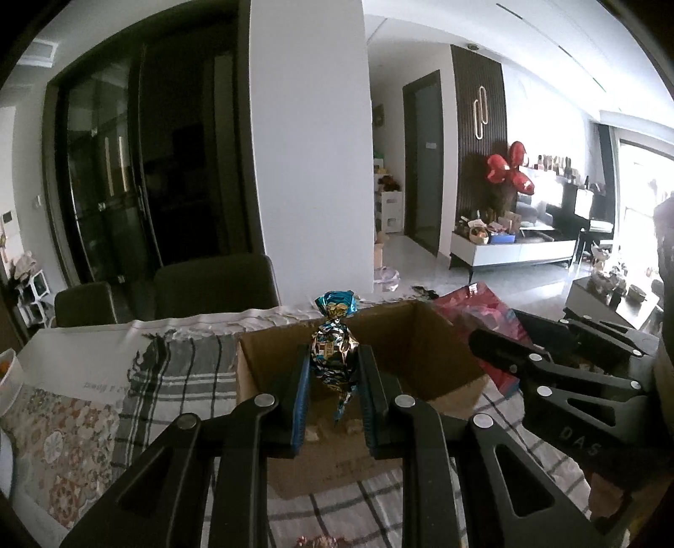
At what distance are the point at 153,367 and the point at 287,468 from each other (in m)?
0.406

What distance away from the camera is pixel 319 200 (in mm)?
1260

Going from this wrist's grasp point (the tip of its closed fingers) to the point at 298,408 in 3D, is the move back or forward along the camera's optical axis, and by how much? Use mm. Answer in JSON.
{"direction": "back", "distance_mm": 56}

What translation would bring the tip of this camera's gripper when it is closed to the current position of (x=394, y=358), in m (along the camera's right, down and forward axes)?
(0.088, 0.070, 0.231)

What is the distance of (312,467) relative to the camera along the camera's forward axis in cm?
18.5

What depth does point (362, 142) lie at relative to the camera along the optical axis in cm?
116.2

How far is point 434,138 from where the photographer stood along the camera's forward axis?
240.7 centimetres

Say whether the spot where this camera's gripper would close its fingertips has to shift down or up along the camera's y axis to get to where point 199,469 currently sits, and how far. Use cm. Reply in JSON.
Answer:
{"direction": "down", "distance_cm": 1.6}

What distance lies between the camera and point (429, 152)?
102.39 inches

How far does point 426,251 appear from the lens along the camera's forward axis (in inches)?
114.57

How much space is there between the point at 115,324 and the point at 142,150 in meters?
1.111

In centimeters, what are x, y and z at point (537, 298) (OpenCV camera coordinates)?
(191.6, 10.7, 188.9)

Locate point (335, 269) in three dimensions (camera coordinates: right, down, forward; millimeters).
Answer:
(7, -99, 1454)

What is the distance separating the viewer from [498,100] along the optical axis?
1.693m

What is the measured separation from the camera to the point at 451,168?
2150mm

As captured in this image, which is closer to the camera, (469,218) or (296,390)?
(296,390)

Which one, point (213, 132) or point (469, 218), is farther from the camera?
point (469, 218)

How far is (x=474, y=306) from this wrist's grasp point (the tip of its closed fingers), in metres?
0.100

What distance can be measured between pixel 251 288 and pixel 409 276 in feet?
6.342

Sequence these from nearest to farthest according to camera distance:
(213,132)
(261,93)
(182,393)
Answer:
1. (182,393)
2. (261,93)
3. (213,132)

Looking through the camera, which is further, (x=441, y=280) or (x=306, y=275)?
(x=441, y=280)

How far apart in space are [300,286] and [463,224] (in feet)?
5.420

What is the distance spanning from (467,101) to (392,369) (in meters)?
2.547

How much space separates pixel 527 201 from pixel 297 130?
102.61 inches

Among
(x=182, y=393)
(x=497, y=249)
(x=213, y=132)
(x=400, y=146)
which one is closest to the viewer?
(x=182, y=393)

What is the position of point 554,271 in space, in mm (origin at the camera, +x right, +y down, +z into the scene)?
(2696, -186, 2326)

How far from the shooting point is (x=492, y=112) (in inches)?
69.18
